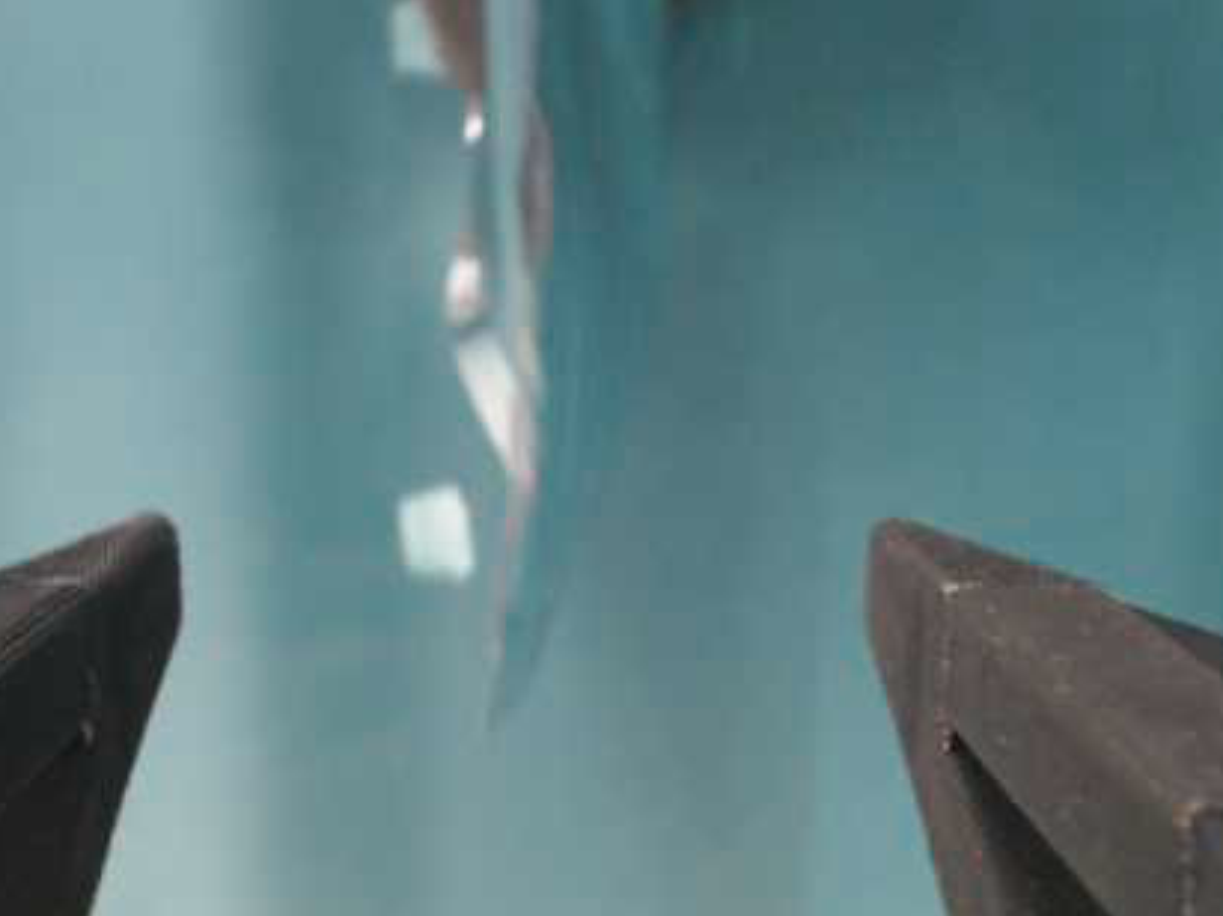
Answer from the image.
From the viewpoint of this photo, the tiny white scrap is 36 cm away.
